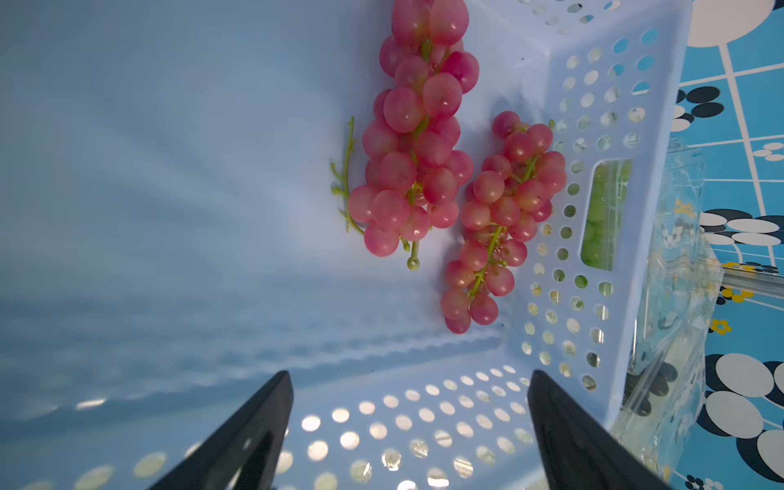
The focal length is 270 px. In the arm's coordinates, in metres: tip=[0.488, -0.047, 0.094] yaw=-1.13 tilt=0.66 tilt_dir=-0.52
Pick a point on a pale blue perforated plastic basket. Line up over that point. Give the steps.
Pale blue perforated plastic basket: at (186, 272)
Where the gripper would land: (334, 310)
Error right in the image ≈ -0.066 m
Error up in the image ≈ 0.030 m
Image right, in the arm's axes = (cos(yaw), sin(yaw)) = (cos(-1.13), sin(-1.13)) = (0.427, -0.904)
Image up, in the arm's axes = (-sin(yaw), cos(yaw)) = (0.904, 0.427)
Move = error right × image right + error up × image up = -0.066 × (0.427, -0.904) + 0.030 × (0.904, 0.427) = (-0.001, 0.072) m
Target = tip + move = (0.488, -0.047) + (-0.001, 0.072) = (0.487, 0.025) m
Distance to move = √((-0.001)² + 0.072²) = 0.072 m
Already lined up (within 0.02 m)? 0.072 ≥ 0.02, so no
